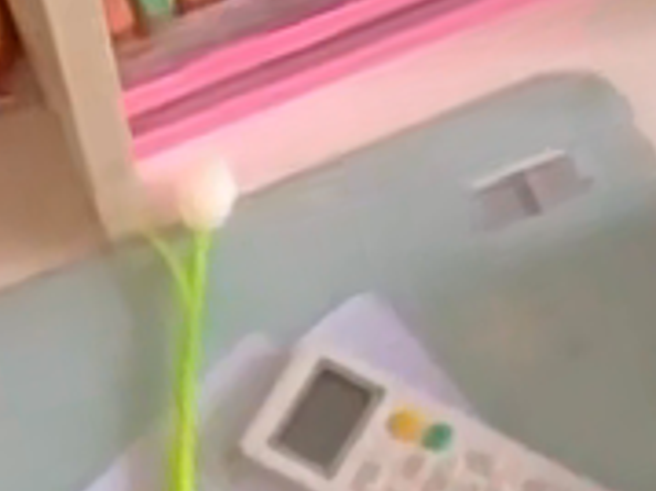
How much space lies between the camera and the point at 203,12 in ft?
2.31

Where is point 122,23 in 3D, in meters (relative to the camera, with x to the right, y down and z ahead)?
(-0.068, -0.074, 0.705)

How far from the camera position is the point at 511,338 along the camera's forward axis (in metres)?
0.72

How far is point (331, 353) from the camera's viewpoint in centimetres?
71.6

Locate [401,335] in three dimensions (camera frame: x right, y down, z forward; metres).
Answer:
(0.025, 0.030, 0.720)

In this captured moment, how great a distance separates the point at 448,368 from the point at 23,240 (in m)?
0.15

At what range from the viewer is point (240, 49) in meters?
0.71

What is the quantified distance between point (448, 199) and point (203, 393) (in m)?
0.11

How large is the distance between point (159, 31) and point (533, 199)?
14.6 cm

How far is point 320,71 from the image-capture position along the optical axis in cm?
72.1

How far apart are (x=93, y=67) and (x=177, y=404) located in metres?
0.15

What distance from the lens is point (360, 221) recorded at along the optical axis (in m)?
0.73

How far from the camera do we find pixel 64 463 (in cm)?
70.1

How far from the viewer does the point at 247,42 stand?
71.0 cm

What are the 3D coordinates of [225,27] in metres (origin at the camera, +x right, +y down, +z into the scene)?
(-0.034, -0.073, 0.705)

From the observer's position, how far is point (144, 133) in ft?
2.37

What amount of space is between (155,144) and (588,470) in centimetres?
18.2
